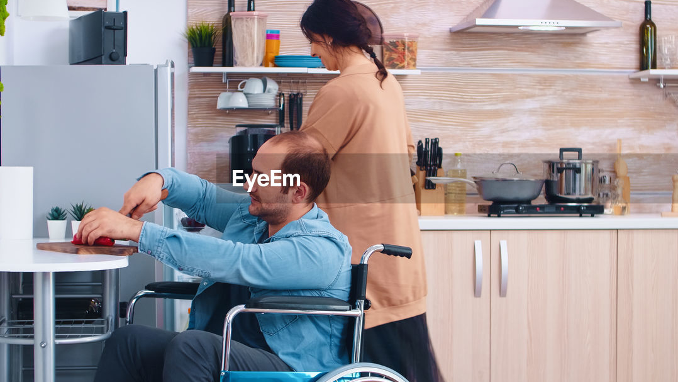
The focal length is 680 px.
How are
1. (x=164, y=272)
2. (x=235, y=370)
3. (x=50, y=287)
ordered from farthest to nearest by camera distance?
(x=164, y=272)
(x=50, y=287)
(x=235, y=370)

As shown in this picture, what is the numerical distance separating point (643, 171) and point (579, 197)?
722mm

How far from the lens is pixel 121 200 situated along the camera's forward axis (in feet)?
8.17

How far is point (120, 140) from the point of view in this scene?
247cm

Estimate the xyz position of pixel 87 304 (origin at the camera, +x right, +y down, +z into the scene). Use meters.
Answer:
(-0.88, 0.40, 2.41)

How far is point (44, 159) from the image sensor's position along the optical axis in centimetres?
245

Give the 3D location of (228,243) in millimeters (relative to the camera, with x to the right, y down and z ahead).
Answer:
(-226, 108, 1401)

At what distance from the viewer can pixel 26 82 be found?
2.46 meters

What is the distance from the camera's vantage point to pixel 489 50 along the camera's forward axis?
11.0 feet

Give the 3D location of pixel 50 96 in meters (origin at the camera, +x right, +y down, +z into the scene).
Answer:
(-1.05, -0.34, 2.47)

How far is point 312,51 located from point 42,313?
101cm

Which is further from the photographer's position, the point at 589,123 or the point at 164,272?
the point at 589,123

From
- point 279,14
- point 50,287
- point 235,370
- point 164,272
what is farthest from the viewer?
point 279,14

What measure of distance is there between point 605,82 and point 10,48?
2756 mm

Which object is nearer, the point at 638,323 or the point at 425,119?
the point at 638,323

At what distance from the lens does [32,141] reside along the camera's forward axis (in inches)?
96.7

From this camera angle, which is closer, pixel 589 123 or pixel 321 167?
pixel 321 167

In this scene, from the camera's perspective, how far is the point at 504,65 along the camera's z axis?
11.0ft

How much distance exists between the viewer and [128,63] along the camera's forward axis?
3.18m

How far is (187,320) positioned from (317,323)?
139 centimetres

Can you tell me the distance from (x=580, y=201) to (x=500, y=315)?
618 mm

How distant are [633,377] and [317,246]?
197 cm

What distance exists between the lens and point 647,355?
2825 mm
